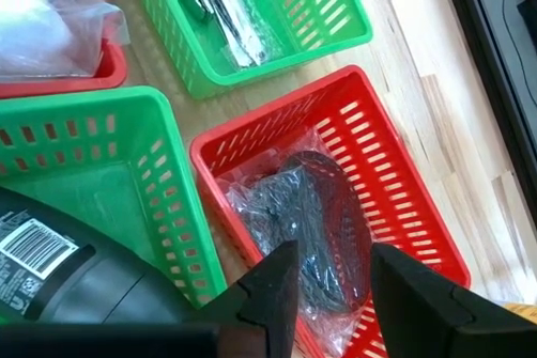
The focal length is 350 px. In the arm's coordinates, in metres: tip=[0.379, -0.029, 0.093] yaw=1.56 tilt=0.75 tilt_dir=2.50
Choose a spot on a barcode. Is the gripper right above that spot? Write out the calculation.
Barcode: pixel (34, 245)
Going straight down, the gripper lands at: (231, 262)
Error right in the picture ≈ -0.088 m
Error up in the picture ≈ 0.004 m
Picture right, in the arm's axes = (cos(yaw), sin(yaw)) = (cos(1.56), sin(1.56)) = (0.011, 1.000)
Picture up, in the arm's axes = (-sin(yaw), cos(yaw)) = (-1.000, 0.011)
Move = error right × picture right + error up × picture up = -0.088 × (0.011, 1.000) + 0.004 × (-1.000, 0.011) = (-0.005, -0.088) m
Goal = tip + move = (0.379, -0.029) + (-0.005, -0.088) = (0.374, -0.117) m
Length of the move = √((-0.005)² + (-0.088)²) = 0.088 m
Lined up (within 0.02 m)? 0.088 ≥ 0.02, so no
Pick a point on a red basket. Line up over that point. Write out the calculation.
Red basket: pixel (336, 107)
Going straight down, the gripper lands at: (231, 262)
Error right in the picture ≈ 0.051 m
Error up in the picture ≈ 0.095 m
Picture right, in the arm's axes = (cos(yaw), sin(yaw)) = (cos(1.56), sin(1.56)) = (0.011, 1.000)
Picture up, in the arm's axes = (-sin(yaw), cos(yaw)) = (-1.000, 0.011)
Move = error right × picture right + error up × picture up = 0.051 × (0.011, 1.000) + 0.095 × (-1.000, 0.011) = (-0.094, 0.052) m
Goal = tip + move = (0.379, -0.029) + (-0.094, 0.052) = (0.285, 0.023) m
Length of the move = √((-0.094)² + 0.052²) = 0.107 m
Lined up before moving (within 0.02 m)? 0.107 ≥ 0.02, so no
